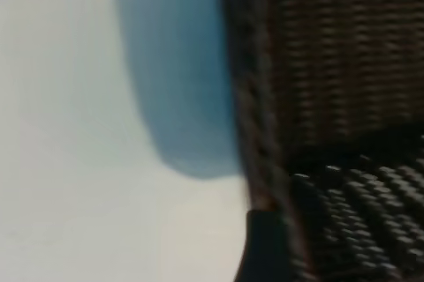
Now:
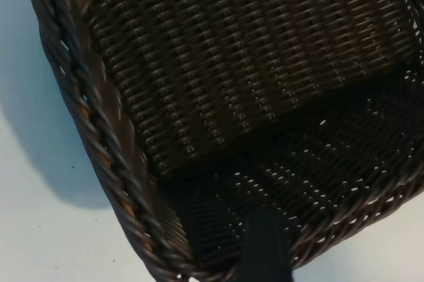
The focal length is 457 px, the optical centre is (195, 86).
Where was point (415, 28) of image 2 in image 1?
out of view
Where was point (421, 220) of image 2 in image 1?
out of view
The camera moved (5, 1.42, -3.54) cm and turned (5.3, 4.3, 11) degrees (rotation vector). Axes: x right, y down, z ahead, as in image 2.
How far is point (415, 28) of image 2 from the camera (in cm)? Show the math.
Match in image 1: out of view, so can't triangulate
Depth by eye ≈ 16.4 cm
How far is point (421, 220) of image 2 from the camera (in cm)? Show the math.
Match in image 1: out of view, so can't triangulate
Depth by eye ≈ 19.9 cm
